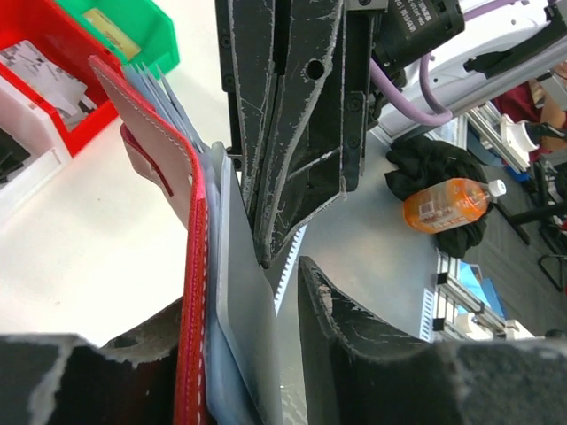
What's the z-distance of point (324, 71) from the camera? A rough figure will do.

15 centimeters.

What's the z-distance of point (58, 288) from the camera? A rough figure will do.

42 centimeters.

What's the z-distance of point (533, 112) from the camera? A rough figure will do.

136 centimeters.

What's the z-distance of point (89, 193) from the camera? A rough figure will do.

47 centimeters.

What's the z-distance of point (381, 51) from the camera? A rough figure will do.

24 centimeters.

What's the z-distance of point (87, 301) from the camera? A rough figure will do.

43 centimeters.

